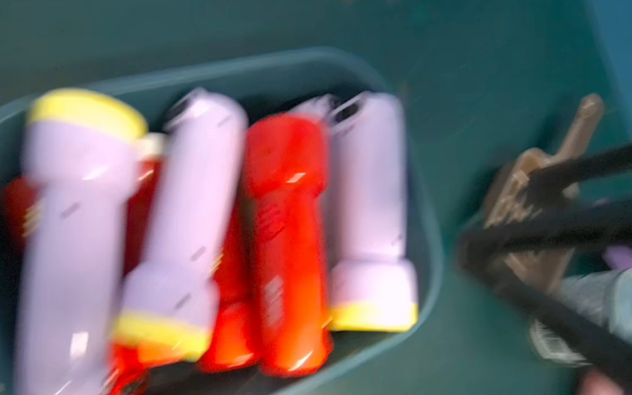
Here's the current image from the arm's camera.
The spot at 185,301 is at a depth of sixteen centimetres.
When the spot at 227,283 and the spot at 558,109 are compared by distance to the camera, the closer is the spot at 227,283.
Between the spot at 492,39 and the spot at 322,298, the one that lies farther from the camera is the spot at 492,39.
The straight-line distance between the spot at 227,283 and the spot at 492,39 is thirty-four centimetres.
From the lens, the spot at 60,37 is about twenty-two centimetres away.
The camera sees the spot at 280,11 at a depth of thirty centimetres.
